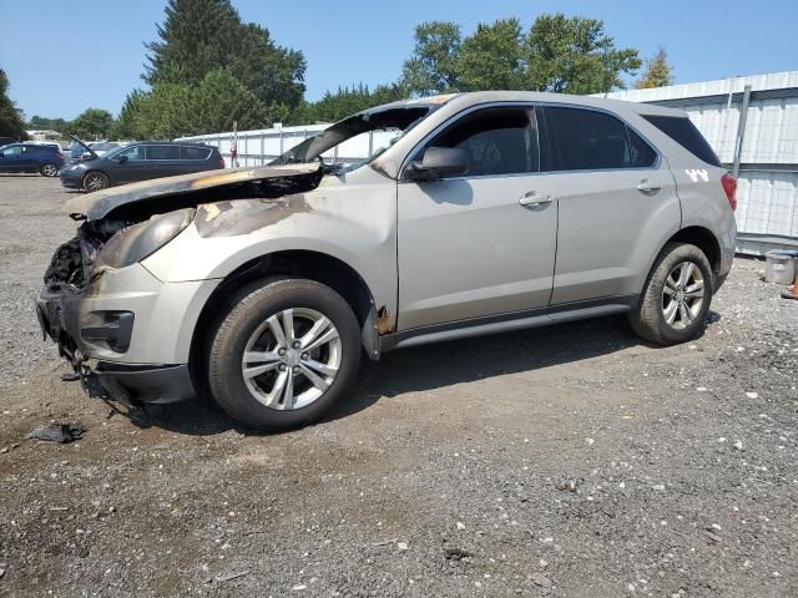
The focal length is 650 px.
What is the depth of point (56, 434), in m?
3.486
